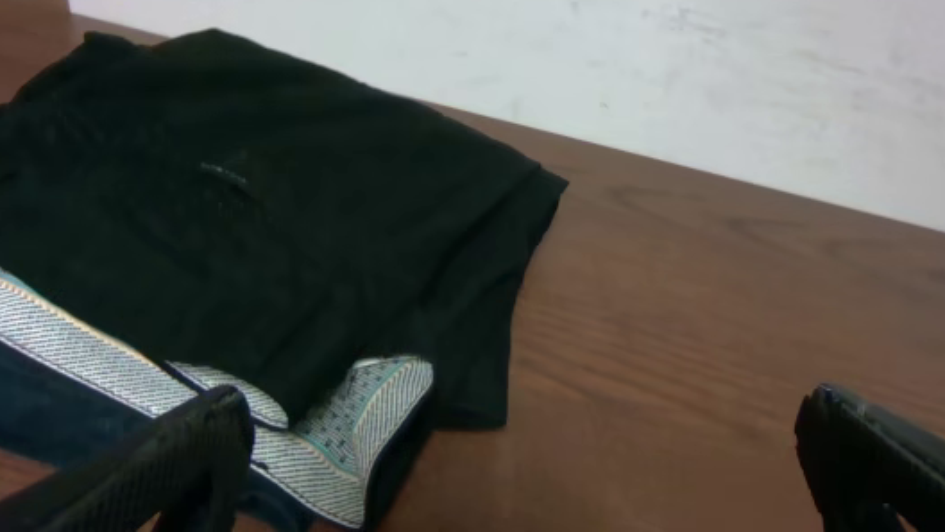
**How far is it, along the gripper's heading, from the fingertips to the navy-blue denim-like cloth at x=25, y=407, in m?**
0.101 metres

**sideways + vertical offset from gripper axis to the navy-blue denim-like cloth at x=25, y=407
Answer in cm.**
20.2 centimetres left and 10.0 centimetres down

